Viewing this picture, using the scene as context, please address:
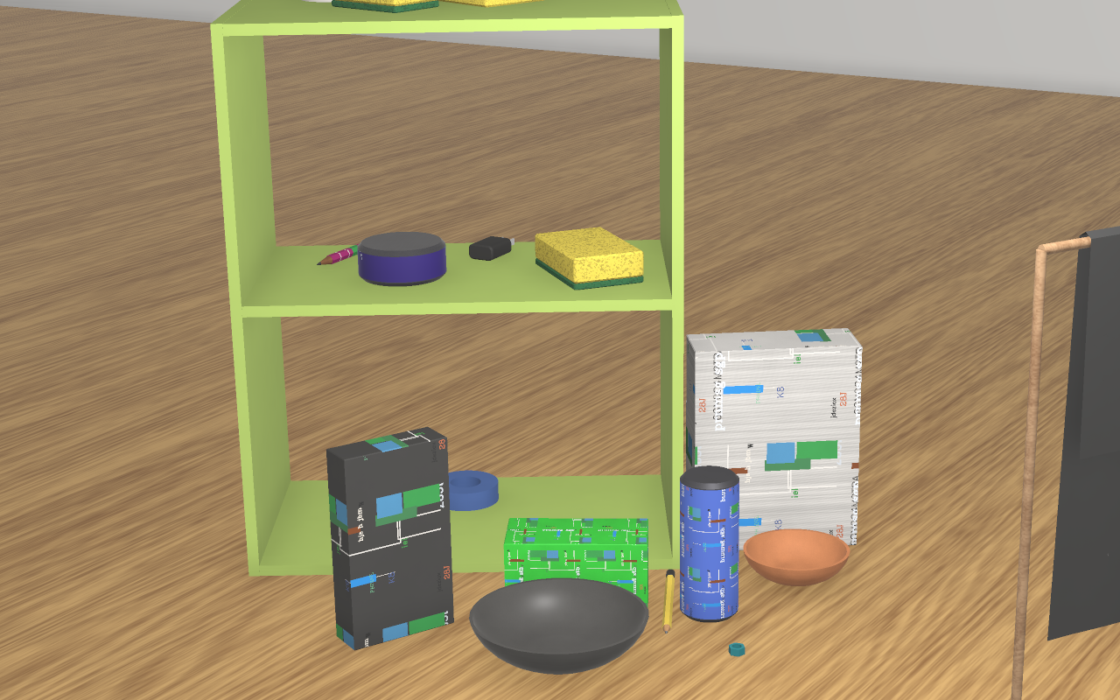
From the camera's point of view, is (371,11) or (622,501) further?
(622,501)

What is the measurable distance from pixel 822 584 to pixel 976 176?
1.866 m

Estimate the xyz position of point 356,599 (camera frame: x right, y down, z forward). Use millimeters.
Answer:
(-178, 218, 1702)

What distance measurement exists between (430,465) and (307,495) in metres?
0.373

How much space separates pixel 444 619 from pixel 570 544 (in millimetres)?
133

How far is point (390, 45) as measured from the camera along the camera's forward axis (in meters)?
5.273

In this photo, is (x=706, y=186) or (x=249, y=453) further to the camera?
(x=706, y=186)

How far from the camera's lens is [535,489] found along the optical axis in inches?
80.79

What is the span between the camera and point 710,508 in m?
1.720

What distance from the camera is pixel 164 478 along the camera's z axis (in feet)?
7.002

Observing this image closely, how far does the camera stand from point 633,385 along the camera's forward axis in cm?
241.6

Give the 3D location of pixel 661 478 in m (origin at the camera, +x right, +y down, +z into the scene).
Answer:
(0.108, 0.137, 2.078)

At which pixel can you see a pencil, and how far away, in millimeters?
(668, 600), 1785 millimeters

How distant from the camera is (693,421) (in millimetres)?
1881

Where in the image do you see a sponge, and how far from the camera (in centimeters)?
(589, 258), 182.4 centimeters

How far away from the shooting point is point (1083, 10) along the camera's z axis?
4.300m

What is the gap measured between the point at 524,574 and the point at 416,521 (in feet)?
0.387

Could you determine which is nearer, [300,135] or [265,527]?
[265,527]

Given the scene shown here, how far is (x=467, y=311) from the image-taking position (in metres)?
1.797
